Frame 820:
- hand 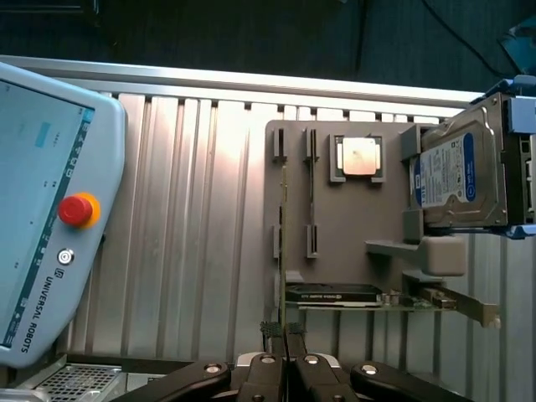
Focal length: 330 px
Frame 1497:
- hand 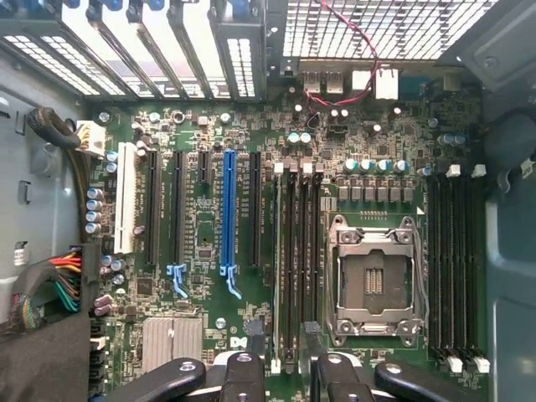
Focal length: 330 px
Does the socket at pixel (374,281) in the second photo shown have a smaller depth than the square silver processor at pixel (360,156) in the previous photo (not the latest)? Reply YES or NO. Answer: YES.
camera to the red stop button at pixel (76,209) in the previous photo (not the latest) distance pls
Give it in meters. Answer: 0.32
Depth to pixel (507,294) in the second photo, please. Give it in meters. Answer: 0.24
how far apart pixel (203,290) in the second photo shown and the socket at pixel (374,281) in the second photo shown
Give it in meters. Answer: 0.14
